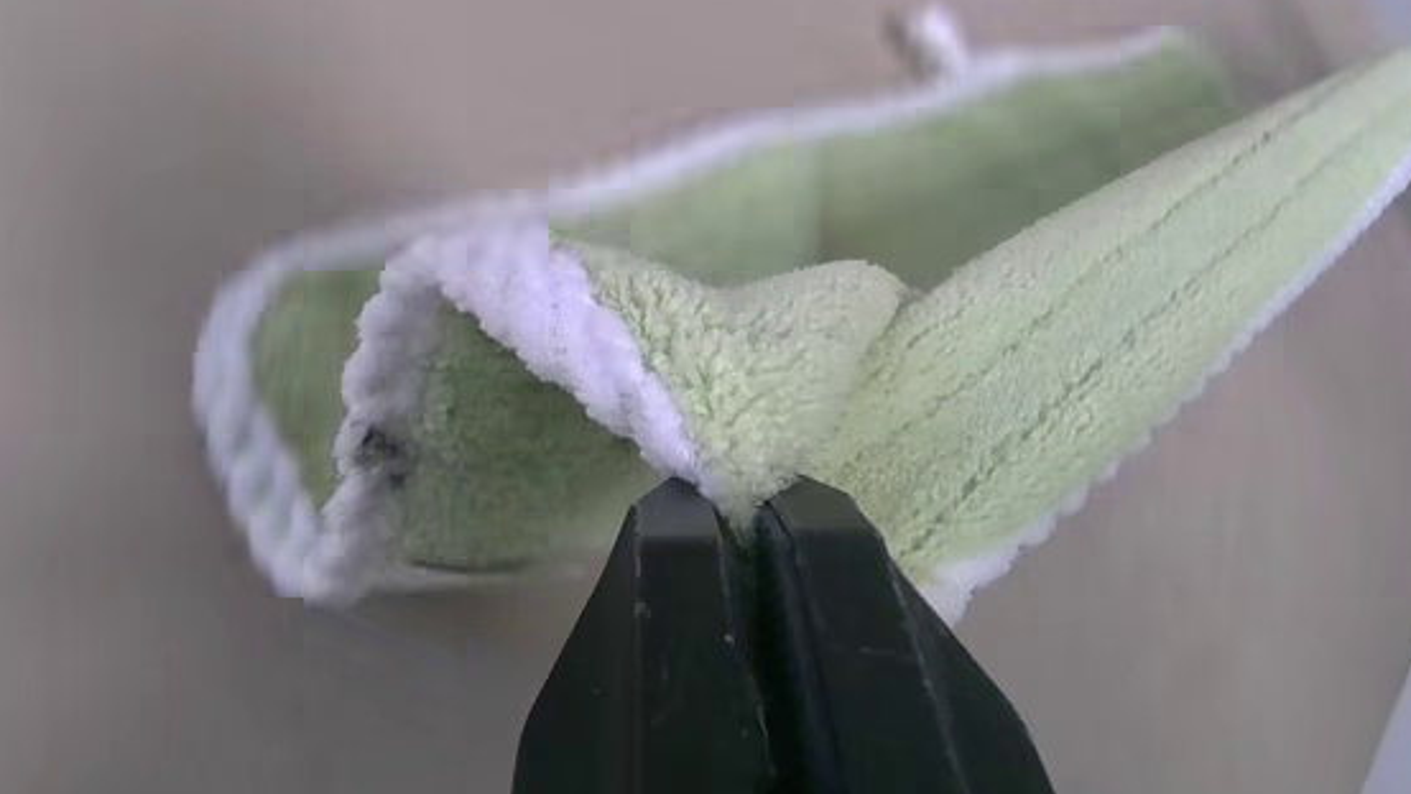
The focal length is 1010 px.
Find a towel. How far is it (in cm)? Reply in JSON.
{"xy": [940, 297], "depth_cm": 12.0}
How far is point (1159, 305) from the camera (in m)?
0.134
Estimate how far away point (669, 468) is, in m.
0.085
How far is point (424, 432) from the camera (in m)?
0.116
